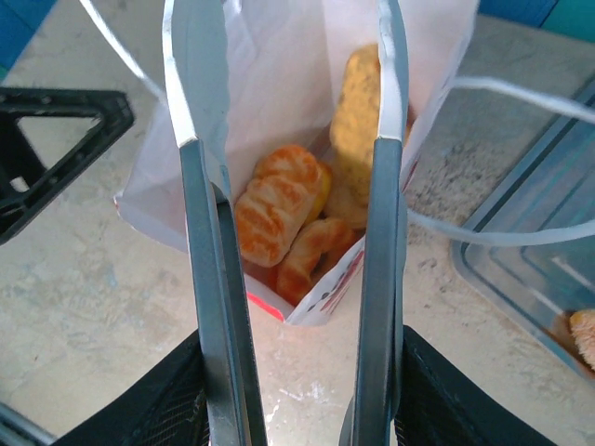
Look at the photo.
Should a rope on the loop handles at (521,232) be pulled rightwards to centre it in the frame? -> no
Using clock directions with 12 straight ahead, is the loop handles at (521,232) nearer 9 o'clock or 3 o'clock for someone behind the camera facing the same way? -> 3 o'clock
